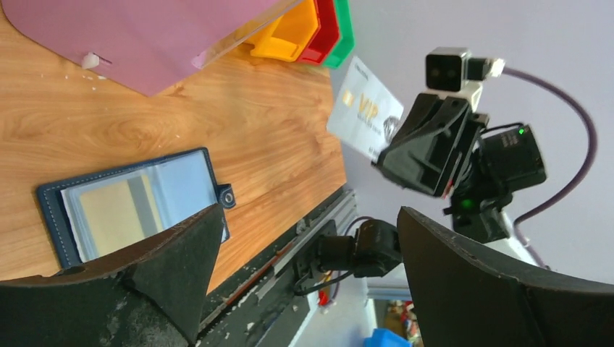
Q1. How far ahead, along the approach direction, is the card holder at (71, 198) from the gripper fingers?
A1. 0.033 metres

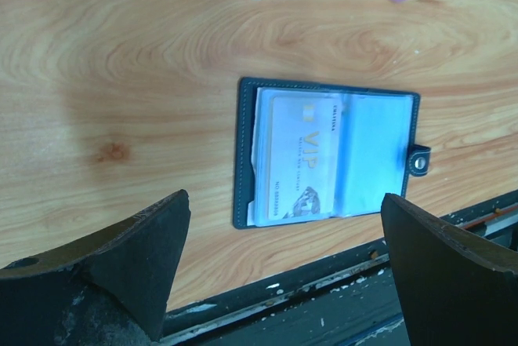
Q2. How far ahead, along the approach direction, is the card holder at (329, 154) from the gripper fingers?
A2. 0.080 metres

